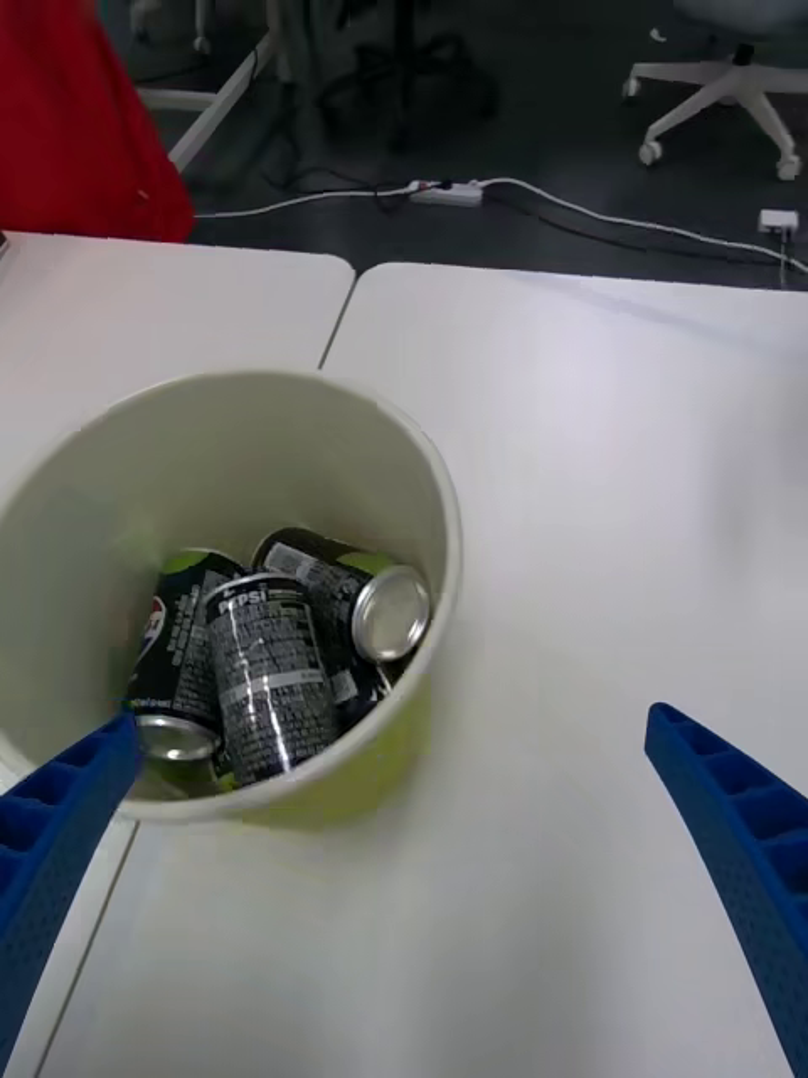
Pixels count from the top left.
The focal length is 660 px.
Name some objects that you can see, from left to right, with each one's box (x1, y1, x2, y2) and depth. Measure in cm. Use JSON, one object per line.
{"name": "white bucket", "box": [0, 371, 461, 822], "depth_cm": 36.0}
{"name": "white power strip", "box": [195, 177, 808, 275], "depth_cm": 210.2}
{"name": "office chair", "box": [318, 0, 498, 150], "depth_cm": 257.9}
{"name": "white power adapter", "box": [411, 182, 483, 207], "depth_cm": 210.5}
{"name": "white power adapter", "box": [758, 209, 800, 239], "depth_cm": 187.1}

